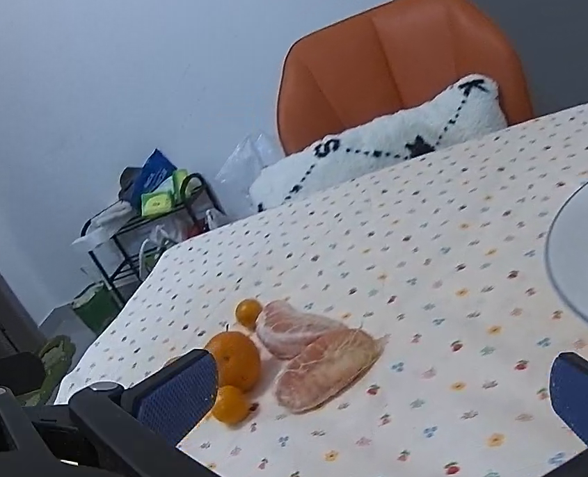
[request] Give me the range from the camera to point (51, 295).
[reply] 280.6 centimeters.
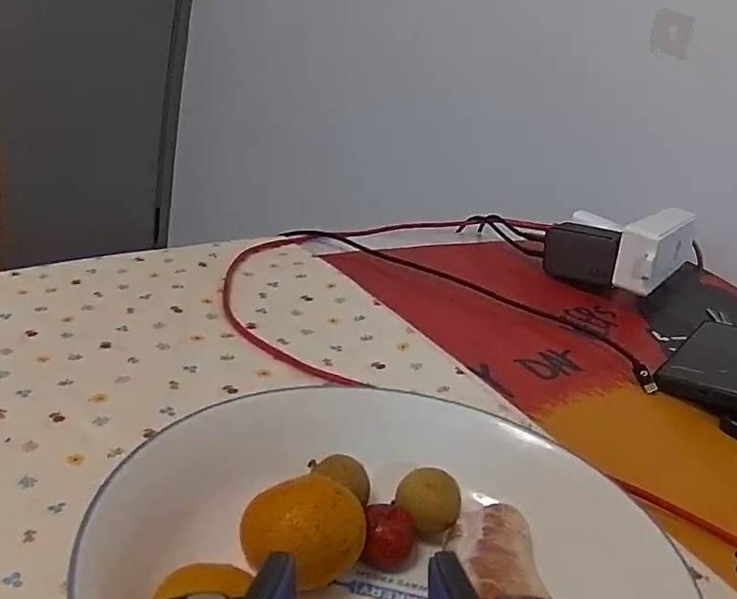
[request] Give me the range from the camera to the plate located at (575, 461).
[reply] 27.1 centimeters.
